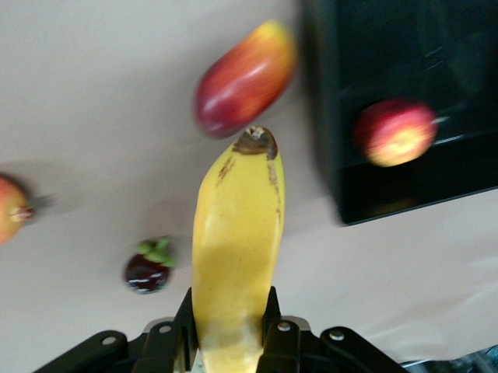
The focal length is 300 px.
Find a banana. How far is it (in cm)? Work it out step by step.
Location: (241, 201)
Endpoints: (193, 246), (277, 254)
Span in pixels = √((277 - 193)² + (254 - 246)²) = 84 px
Real span ≈ 3.3 cm
Distance = focal length · real span / span in pixels = 300 · 3.3 / 84 = 11.8 cm
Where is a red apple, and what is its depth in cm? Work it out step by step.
Location: (394, 131)
Endpoints: (385, 100), (405, 162)
Span in pixels = √((405 - 385)² + (162 - 100)²) = 65 px
Real span ≈ 7.2 cm
Distance = focal length · real span / span in pixels = 300 · 7.2 / 65 = 33.2 cm
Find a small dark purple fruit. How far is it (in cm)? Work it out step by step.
Location: (148, 271)
Endpoints: (137, 291), (165, 236)
Span in pixels = √((165 - 137)² + (291 - 236)²) = 62 px
Real span ≈ 7.7 cm
Distance = focal length · real span / span in pixels = 300 · 7.7 / 62 = 37.3 cm
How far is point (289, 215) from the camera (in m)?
0.429
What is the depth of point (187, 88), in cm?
31.7
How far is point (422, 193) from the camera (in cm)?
34.4
